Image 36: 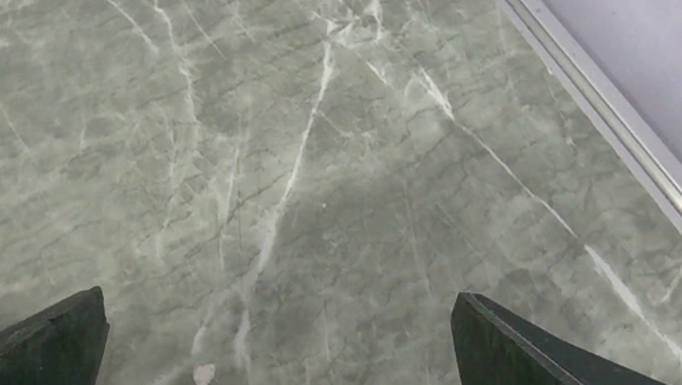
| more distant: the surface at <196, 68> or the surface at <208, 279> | surface at <196, 68> |
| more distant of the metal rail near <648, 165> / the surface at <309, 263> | metal rail near <648, 165> |
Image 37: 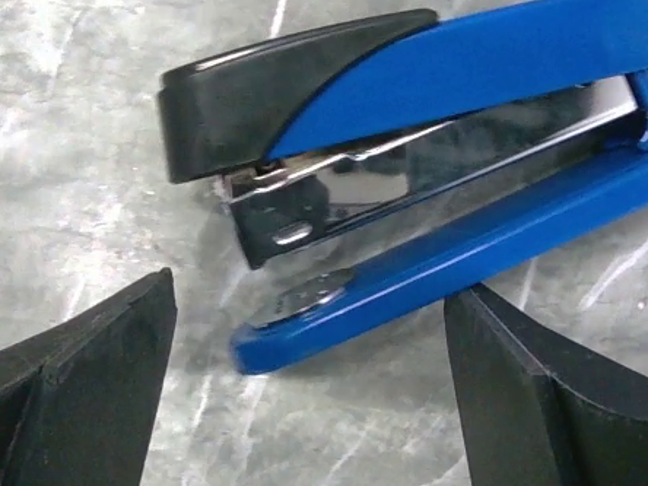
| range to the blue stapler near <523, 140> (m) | 0.136 |
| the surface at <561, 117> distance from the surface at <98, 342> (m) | 0.102 |
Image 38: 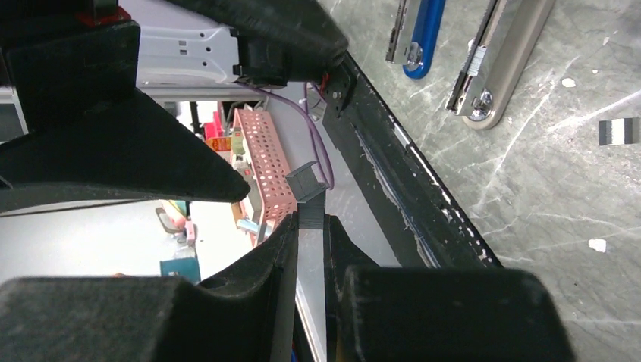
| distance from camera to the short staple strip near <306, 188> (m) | 0.139 |
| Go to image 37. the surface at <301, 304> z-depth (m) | 0.148 |
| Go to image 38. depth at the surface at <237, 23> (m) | 0.079 |
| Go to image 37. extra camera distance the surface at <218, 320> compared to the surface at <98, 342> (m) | 0.069 |
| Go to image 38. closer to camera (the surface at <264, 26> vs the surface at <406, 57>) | surface at <264, 26> |
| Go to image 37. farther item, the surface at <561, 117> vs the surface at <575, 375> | surface at <561, 117> |
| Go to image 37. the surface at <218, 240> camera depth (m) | 0.167 |
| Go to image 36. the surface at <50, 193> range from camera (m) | 0.238 |
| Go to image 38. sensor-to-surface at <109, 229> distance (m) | 2.911 |
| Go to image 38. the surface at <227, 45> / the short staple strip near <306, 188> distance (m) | 0.352 |
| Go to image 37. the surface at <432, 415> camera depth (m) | 0.180 |
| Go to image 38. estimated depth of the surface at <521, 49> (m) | 0.231 |
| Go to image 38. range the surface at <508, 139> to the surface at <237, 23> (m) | 0.243 |
